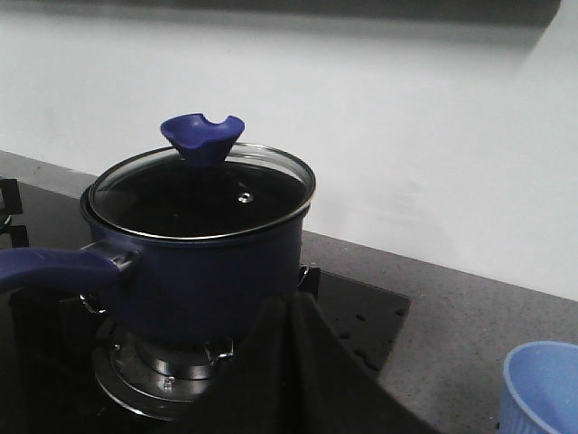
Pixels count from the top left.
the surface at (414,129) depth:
52.6 cm.
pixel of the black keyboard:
Black keyboard not visible.
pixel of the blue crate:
No blue crate in view.
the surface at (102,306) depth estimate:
35.6 cm.
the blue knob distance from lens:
32.7 cm.
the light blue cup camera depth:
26.1 cm.
